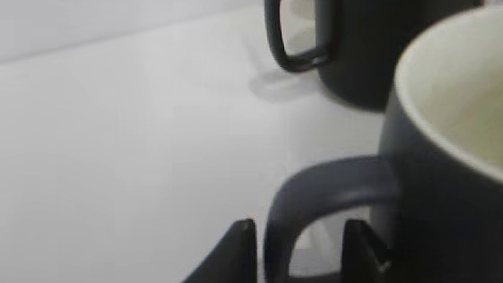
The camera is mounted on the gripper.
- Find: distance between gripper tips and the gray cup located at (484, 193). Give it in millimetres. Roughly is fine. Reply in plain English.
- The straight-line distance between the gripper tips and the gray cup located at (484, 193) is 54 millimetres.
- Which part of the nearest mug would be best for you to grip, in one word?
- Handle
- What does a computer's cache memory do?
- It keeps frequently used data close at hand so the processor can get to it quickly.
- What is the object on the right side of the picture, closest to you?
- It is a mug with a handle.
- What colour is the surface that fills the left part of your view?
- The surface is white.
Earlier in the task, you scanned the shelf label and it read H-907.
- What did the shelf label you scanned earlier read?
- It read H-907.
